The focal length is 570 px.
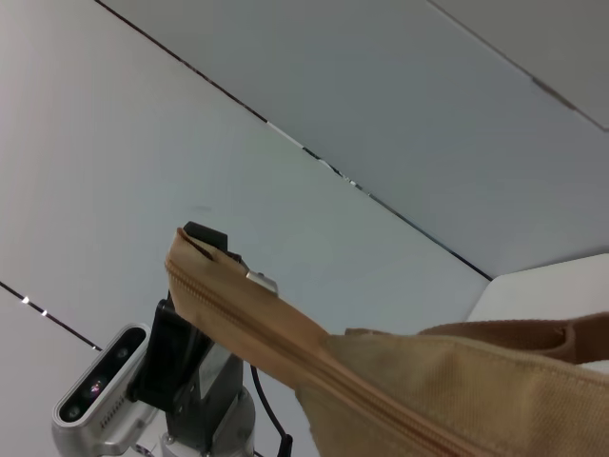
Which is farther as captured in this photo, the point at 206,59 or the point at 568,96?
the point at 206,59

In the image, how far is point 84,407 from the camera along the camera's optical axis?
0.33 metres

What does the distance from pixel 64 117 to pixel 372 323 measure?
1.728 ft

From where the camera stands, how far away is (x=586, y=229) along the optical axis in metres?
0.64

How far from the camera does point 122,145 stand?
2.701 feet

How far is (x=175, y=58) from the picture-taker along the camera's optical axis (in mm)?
858

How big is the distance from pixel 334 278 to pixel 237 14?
15.02 inches

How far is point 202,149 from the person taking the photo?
33.12 inches

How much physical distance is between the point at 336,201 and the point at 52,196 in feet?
1.30

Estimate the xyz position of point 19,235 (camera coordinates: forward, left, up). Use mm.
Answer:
(778, 390, -8)

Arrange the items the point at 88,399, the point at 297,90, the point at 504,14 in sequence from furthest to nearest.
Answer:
1. the point at 297,90
2. the point at 504,14
3. the point at 88,399

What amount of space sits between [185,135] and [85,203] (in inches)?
6.61

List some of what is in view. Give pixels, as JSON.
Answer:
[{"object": "zipper", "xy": [286, 347]}]

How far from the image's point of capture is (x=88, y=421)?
1.062 ft

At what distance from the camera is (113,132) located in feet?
2.70

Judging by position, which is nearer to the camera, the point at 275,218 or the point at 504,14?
the point at 504,14

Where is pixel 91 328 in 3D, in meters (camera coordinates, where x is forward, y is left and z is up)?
(0.772, 0.291, -0.132)

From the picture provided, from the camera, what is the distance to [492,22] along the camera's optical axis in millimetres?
475
